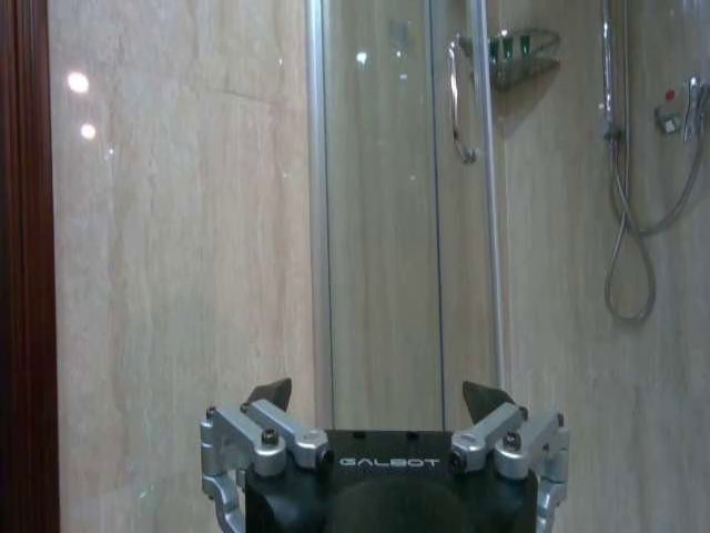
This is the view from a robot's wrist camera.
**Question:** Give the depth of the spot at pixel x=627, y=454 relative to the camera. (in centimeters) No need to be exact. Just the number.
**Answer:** 109

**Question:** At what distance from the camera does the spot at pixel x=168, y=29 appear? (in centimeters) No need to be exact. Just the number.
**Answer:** 74

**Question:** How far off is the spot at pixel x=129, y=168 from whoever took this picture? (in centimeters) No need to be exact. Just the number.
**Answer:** 70

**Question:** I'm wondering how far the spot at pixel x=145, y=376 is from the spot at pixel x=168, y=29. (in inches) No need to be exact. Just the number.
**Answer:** 21

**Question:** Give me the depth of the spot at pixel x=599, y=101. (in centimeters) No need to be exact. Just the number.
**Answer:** 115

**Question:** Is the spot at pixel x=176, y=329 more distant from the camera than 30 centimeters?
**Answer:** yes

